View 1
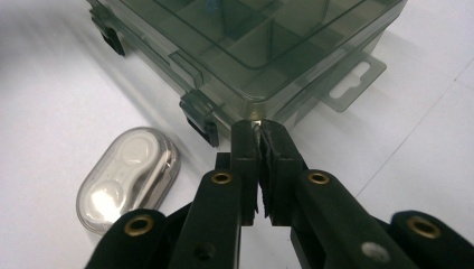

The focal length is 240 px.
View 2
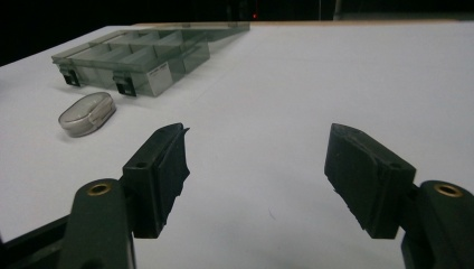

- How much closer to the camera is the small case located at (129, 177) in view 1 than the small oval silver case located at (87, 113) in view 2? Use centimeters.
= 11.4
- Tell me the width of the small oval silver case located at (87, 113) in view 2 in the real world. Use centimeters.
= 5.8
